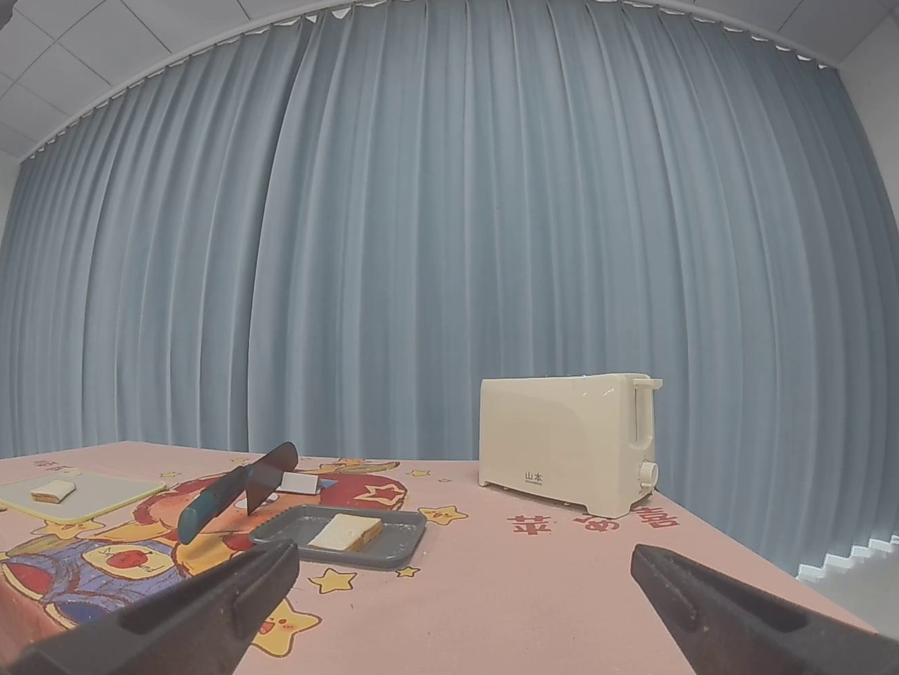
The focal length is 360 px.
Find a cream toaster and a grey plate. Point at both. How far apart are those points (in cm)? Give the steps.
Cream toaster: at (575, 441), depth ≈ 39.8 cm
Grey plate: at (393, 547), depth ≈ 30.1 cm
Difference across the image ≈ 20.5 cm
Depth difference = 39.8 - 30.1 = 9.7 cm
Straight-line distance = √(difference across the image² + depth difference²) = √(20.5² + 9.7²) = 22.7 cm
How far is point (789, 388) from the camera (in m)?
1.115
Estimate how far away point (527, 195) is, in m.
1.189
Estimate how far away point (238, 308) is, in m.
1.215
